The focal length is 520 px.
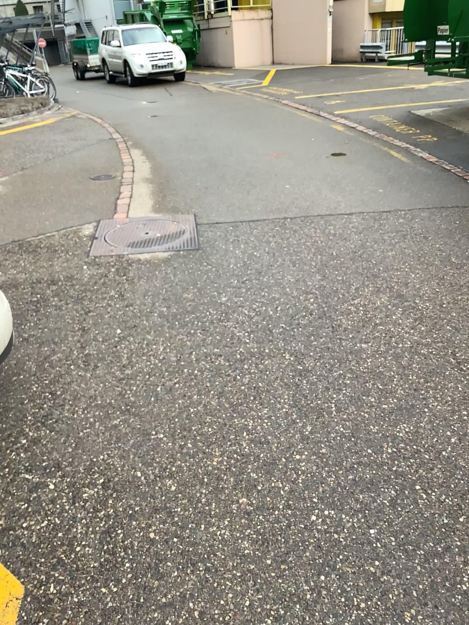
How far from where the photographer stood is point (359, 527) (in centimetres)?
175

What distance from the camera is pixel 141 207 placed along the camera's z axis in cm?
482

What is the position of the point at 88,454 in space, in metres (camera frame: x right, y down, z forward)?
(-0.58, 0.59, 2.09)

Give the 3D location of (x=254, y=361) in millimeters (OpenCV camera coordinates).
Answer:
(104, 281, 2643)

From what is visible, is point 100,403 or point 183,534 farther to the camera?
point 100,403

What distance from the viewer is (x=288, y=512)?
1812mm

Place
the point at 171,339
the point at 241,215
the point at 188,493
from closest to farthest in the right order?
the point at 188,493 < the point at 171,339 < the point at 241,215

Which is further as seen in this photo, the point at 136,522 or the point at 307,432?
the point at 307,432

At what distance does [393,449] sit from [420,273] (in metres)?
1.71

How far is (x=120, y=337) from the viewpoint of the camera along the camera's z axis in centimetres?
288

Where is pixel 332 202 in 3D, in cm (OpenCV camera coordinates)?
(90, -94, 475)

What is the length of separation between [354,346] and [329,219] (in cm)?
195

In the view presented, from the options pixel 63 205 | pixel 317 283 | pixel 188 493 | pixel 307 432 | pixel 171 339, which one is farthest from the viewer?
pixel 63 205

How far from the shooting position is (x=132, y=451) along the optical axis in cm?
210

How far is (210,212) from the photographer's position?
466 cm

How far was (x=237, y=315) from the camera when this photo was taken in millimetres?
3062

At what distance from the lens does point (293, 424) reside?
7.28ft

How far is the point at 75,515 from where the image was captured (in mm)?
1832

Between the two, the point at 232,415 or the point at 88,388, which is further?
the point at 88,388

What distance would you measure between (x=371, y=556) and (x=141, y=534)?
2.46 feet

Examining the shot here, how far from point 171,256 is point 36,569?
2502 millimetres

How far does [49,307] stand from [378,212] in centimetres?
284

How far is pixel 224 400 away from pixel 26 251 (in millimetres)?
2410
